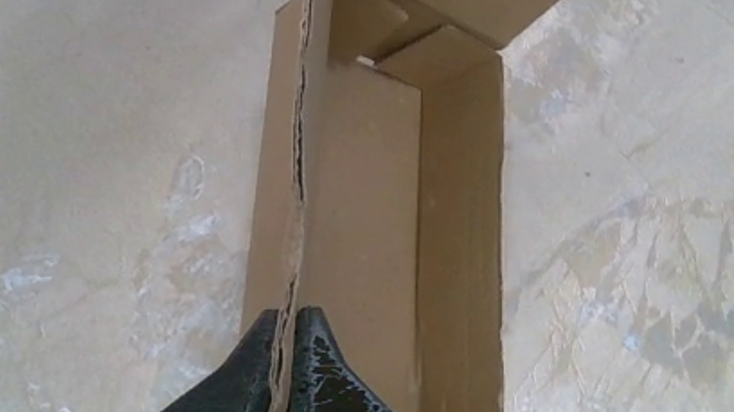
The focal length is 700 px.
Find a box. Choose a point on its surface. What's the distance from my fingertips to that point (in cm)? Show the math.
Where the fingertips would meet: pixel (292, 325), depth ≈ 14.8 cm
Box: pixel (376, 232), depth ≈ 30.3 cm
Ahead = object depth - fingertip depth = 30.3 - 14.8 = 15.5 cm
Right of the fingertips ≈ 2.8 cm
Down from the fingertips ≈ -1.4 cm
Distance = √(ahead² + right² + down²) = √(15.5² + 2.8² + (-1.4)²) = 15.8 cm
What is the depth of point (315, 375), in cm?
10.4
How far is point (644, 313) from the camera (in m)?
0.35
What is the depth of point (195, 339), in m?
0.29
